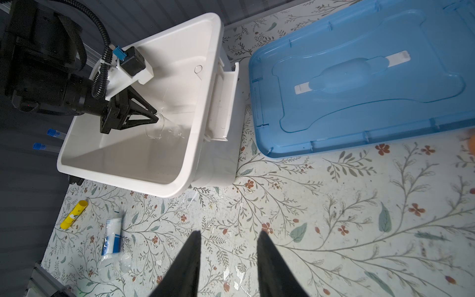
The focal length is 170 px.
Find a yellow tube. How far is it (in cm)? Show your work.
Position in the image: (81, 204)
Endpoints: (62, 228), (85, 200)
Size in the image = √((85 − 62)² + (228 − 200)²) = 36 px
Real size ≈ 10.7 cm
Distance = focal length × real size / size in the image = 170 × 10.7 / 36 = 50.5 cm
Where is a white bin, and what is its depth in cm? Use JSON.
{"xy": [126, 160], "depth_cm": 41.1}
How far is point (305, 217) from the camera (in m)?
0.259
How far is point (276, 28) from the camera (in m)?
0.389
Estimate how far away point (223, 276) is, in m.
0.289
